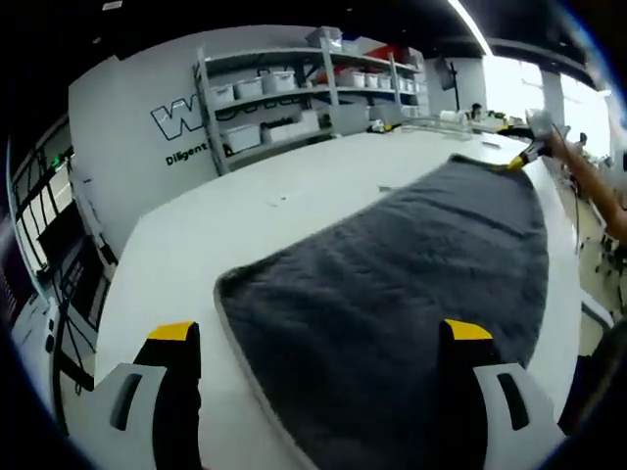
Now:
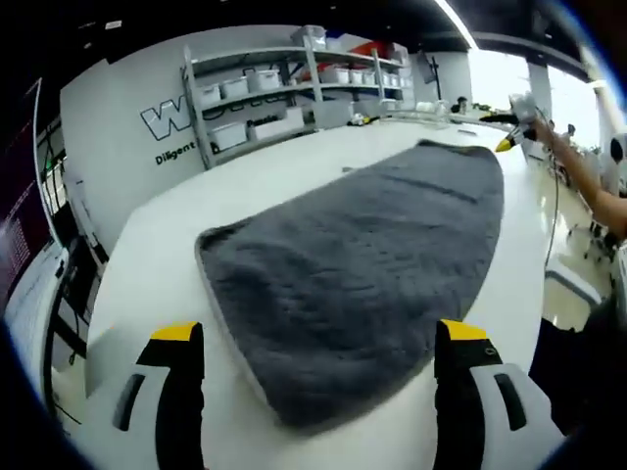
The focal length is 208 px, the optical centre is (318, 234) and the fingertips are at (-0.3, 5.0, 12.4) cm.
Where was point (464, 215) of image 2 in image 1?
[512, 253]
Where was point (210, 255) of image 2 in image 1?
[233, 303]
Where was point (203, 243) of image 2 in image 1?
[224, 288]
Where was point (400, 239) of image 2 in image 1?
[452, 286]
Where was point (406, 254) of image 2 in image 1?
[459, 305]
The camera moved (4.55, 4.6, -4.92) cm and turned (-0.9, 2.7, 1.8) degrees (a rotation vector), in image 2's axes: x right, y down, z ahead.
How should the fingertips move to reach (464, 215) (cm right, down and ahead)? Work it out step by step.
Match in image 1: (512, 253)
Lens distortion: too large to triangulate
Estimated depth ≈ 23.9 cm
Right of the camera ≈ 20.6 cm
Down from the camera ≈ -2.6 cm
From the fingertips = (right, down, depth) - fingertips = (20.6, -2.6, 23.9) - (-0.3, 5.0, 12.4) = (20.9, -7.6, 11.5) cm
Between the fingers? no
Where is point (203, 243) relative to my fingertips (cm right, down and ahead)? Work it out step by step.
Match in image 1: (224, 288)
Lens distortion: large, but it has little effect on this depth
Without the rotation = (224, 288) rotated by (0.9, -2.7, -1.8) degrees = (214, 289)
Disparity in y = 289 - 243 = 46 px
Pixels from centre = 289 - 234 = 55 px
Depth = (focal length · move down - pixels from centre · move ahead) / disparity = (208 · 4.6 - 55 · (-4.92)) / 46 = (956.8 - (-270.6)) / 46 = 1227.4 / 46 = 26.7 cm
Right of the camera ≈ -16.5 cm
Down from the camera ≈ 1.3 cm
From the fingertips = (right, down, depth) - fingertips = (-16.5, 1.3, 26.7) - (-0.3, 5.0, 12.4) = (-16.2, -3.7, 14.3) cm
Between the fingers? no
